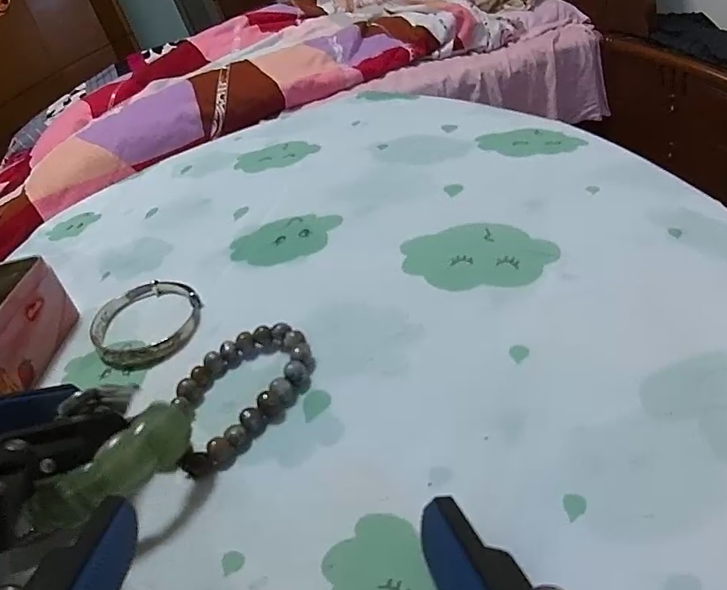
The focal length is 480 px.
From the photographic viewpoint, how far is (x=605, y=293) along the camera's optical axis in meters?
0.173

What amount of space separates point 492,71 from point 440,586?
121.5cm

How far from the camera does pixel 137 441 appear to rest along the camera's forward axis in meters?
0.130

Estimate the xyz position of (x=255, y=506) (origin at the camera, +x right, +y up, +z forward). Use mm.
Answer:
(-33, -67, 137)

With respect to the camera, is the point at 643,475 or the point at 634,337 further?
the point at 634,337

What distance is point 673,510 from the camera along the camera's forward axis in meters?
0.102

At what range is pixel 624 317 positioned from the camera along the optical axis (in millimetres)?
162

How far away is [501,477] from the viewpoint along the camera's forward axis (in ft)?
0.419

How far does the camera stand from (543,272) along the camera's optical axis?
0.625ft

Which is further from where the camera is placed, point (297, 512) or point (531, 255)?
point (531, 255)

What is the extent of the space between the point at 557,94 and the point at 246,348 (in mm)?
1319

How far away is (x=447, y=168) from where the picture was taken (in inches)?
10.80

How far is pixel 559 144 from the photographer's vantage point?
271 mm

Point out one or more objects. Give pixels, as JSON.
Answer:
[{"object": "green bangle", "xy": [133, 449]}]

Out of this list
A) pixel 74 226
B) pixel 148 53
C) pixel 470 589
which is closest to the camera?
pixel 470 589

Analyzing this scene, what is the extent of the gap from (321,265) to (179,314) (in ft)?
0.252

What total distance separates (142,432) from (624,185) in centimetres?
25.1

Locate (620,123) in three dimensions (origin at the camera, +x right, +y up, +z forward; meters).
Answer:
(0.832, 0.572, 1.289)
